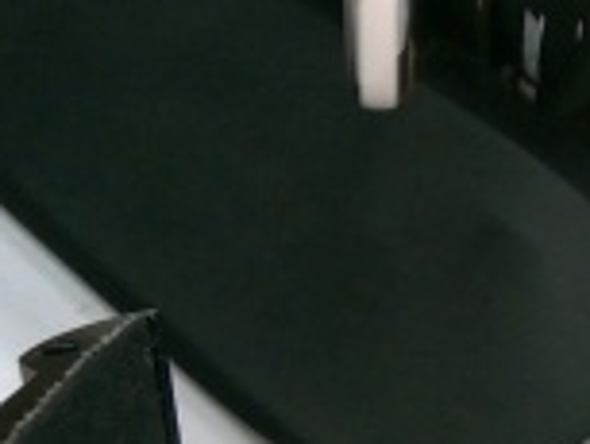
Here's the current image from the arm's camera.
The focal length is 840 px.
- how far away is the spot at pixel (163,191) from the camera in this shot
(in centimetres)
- ~30.2 cm.
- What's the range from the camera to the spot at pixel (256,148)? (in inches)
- ~12.0 in.
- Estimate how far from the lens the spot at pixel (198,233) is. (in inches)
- ~11.4 in.
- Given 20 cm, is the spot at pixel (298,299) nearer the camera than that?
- No.
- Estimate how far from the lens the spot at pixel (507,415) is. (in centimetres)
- ~23.1 cm.
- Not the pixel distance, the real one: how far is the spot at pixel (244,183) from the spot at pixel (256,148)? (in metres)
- ~0.015 m.
